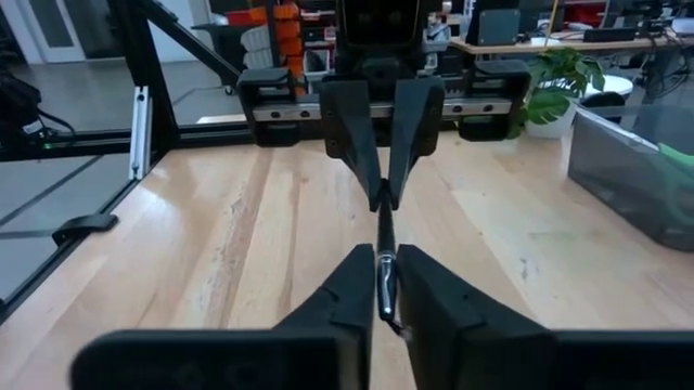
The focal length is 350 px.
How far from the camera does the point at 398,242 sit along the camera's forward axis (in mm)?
354

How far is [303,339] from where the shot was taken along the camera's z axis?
0.035 metres

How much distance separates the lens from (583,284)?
0.298 metres

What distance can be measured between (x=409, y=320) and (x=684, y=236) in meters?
0.371

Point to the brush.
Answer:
(385, 284)

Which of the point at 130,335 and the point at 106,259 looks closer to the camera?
the point at 130,335

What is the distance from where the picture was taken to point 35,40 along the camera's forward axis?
375.7 centimetres

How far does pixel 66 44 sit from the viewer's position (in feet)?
12.621

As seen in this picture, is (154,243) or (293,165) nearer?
(154,243)

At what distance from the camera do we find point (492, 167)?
1.605ft

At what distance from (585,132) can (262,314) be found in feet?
1.364

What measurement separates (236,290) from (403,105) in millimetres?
216

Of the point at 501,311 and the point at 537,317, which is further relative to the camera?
the point at 537,317

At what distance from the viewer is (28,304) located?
0.303m

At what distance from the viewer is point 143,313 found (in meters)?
0.294

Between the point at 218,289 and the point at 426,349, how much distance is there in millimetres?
278

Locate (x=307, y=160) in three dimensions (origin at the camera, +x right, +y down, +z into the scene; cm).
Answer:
(-5.8, -5.2, 53.6)

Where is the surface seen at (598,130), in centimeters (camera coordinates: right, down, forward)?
(28.9, -7.4, 39.8)
